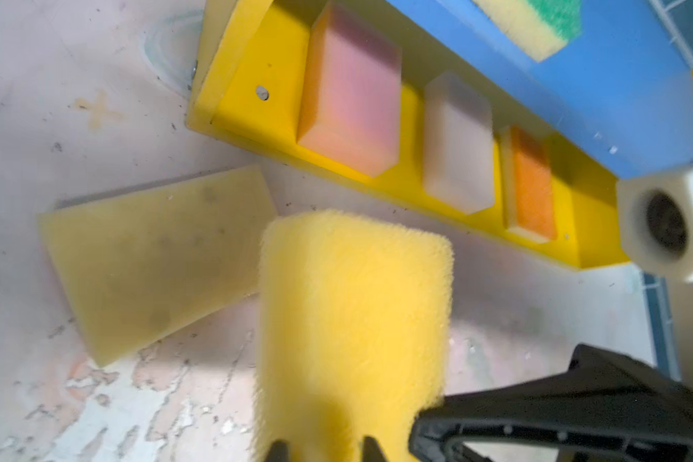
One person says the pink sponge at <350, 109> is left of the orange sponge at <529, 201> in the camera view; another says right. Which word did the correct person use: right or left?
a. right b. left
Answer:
b
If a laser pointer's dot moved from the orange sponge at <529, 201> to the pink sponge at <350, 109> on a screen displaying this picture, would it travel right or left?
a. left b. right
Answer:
a
